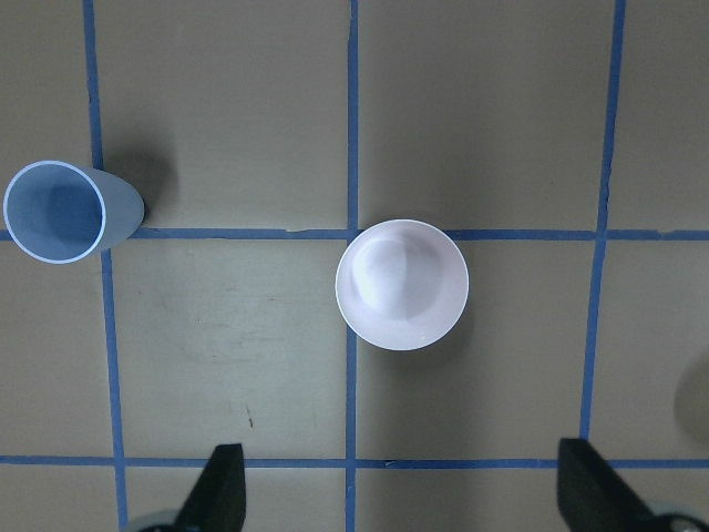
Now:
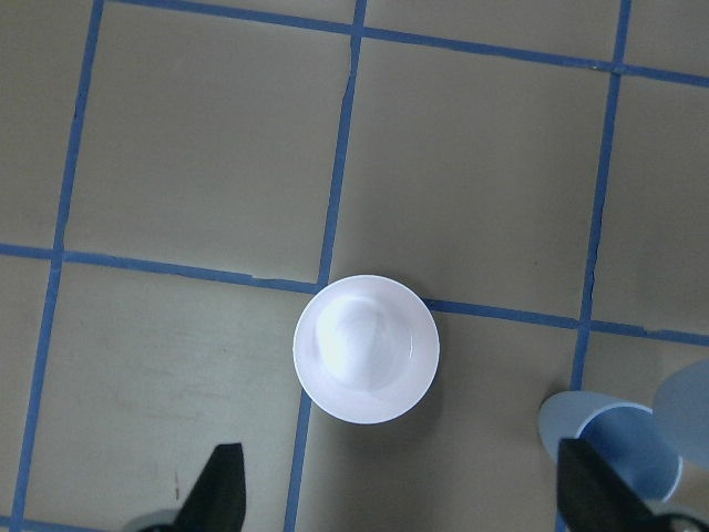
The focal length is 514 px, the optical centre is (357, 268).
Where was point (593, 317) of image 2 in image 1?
[609, 227]
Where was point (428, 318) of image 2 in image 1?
[454, 249]
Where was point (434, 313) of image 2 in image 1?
[459, 242]
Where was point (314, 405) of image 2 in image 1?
[359, 337]
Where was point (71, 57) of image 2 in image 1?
[73, 36]
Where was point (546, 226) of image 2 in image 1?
[560, 145]
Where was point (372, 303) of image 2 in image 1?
[401, 241]
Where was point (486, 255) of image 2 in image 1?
[504, 181]
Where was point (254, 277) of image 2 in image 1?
[288, 231]
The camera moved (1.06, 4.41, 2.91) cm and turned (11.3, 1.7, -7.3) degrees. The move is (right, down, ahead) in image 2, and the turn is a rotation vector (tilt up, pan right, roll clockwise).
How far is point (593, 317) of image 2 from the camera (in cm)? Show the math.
Same point in image 1: (609, 227)
Lens distortion: small
Without the rotation = (609, 227) rotated by (-11.3, -1.7, 7.3) degrees = (589, 360)
Shift in y = 360 - 317 = 43 px
Pixels from centre = 360 - 268 = 92 px
Depth = (focal length × move down - pixels from centre × move ahead) / shift = (514 × 4.41 - 92 × 2.91) / 43 = (2266.74 - 267.72) / 43 = 1999.02 / 43 = 46.5 cm
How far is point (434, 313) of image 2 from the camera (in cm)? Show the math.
Same point in image 1: (459, 242)
Lens distortion: small
Without the rotation = (459, 242) rotated by (-11.3, -1.7, 7.3) degrees = (440, 356)
Shift in y = 356 - 313 = 43 px
Pixels from centre = 356 - 268 = 88 px
Depth = (focal length × move down - pixels from centre × move ahead) / shift = (514 × 4.41 - 88 × 2.91) / 43 = (2266.74 - 256.08) / 43 = 2010.66 / 43 = 46.8 cm
